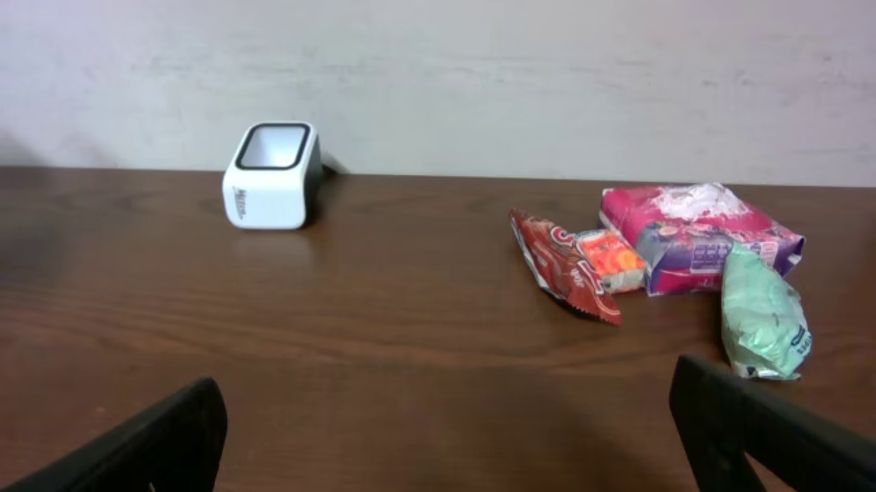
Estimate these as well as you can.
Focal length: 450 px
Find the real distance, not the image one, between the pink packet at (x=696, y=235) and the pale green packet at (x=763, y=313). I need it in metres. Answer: That's roughly 0.091 metres.
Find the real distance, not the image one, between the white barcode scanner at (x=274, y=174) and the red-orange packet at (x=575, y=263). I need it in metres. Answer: That's roughly 0.308 metres.
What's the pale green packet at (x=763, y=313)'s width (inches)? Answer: I'd put it at 2.1 inches.
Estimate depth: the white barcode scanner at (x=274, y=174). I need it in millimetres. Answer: Estimated at 457 millimetres.
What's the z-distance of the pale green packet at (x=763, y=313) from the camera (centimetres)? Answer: That's 29.7 centimetres.
